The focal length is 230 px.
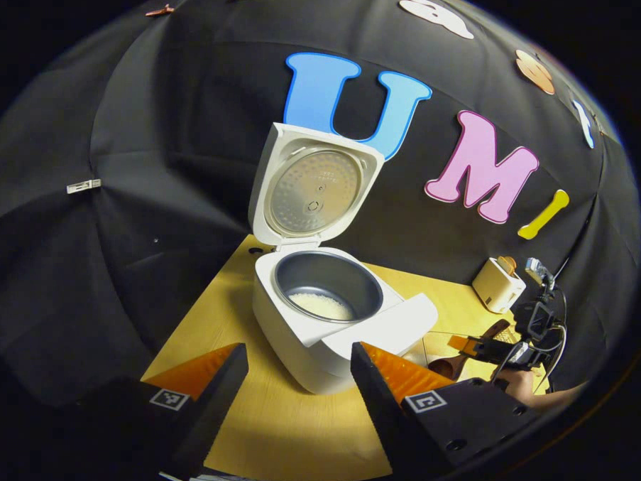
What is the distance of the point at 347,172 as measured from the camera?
40.0 cm

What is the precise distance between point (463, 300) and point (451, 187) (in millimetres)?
493

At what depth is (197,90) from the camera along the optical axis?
374 mm

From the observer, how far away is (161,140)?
0.44 m

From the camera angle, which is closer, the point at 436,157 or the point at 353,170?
the point at 353,170

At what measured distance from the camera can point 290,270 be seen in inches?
17.61

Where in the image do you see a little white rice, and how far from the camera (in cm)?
(322, 305), 47.6 cm

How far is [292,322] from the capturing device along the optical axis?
29.0 centimetres

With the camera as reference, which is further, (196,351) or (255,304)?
(255,304)

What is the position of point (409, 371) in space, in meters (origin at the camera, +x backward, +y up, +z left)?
(-0.099, -0.080, -0.051)

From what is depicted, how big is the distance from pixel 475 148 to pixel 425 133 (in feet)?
0.50

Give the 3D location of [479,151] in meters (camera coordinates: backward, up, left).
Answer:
(-0.445, 0.263, -0.421)

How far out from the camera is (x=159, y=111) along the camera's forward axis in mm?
386

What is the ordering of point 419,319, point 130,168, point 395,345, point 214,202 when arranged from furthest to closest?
point 214,202 → point 130,168 → point 419,319 → point 395,345

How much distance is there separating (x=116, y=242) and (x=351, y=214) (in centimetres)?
63.4

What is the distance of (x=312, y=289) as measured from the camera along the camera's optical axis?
0.50 metres

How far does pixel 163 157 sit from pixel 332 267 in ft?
1.82

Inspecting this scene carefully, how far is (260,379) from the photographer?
1.002ft

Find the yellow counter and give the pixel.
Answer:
(281, 432)
